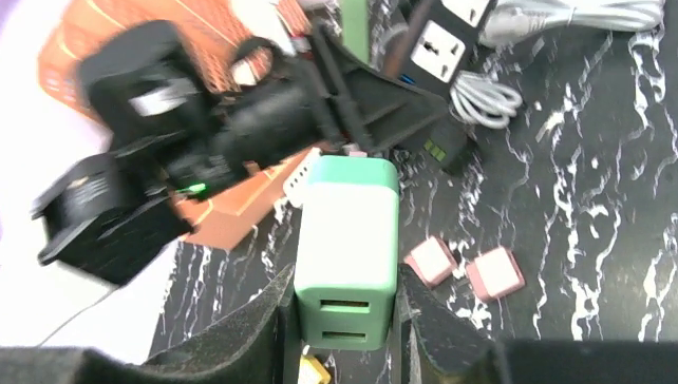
<question>Which of the socket strip at (449, 19) and the surface at (667, 303) is at the front, depth-wise?</question>
<answer>surface at (667, 303)</answer>
<question>Can you tell how far the surface at (97, 237) is from the camera (inches)? Just the number.</question>
<answer>12</answer>
<question>By what amount is the surface at (300, 18) deeper than the surface at (77, 227) (inches)? Just the number.</question>
<answer>19</answer>
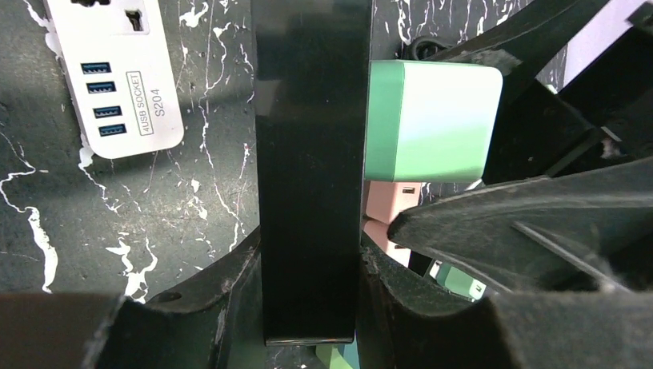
<question>Which of the black socket strip at (307, 152) and the surface at (550, 271) is at the front, depth-wise?</question>
<answer>black socket strip at (307, 152)</answer>
<question>Can you tell how far the surface at (524, 175) is from the camera (inches)? Just the number.</question>
<answer>6</answer>
<question>By what amount is the surface at (85, 203) deeper than the green plug at (432, 120) (inches)? Just the number.</question>
<answer>3</answer>
